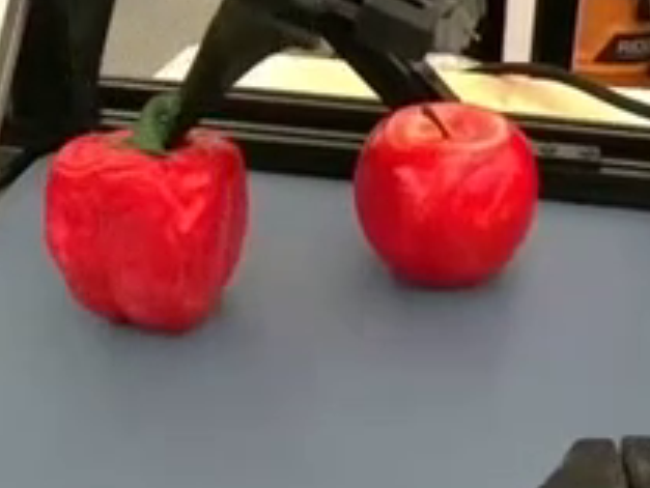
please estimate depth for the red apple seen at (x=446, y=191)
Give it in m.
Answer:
It's about 0.413 m away.
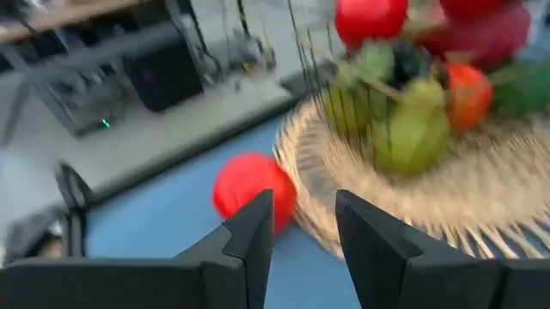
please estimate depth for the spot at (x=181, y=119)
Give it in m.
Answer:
It's about 2.106 m away.
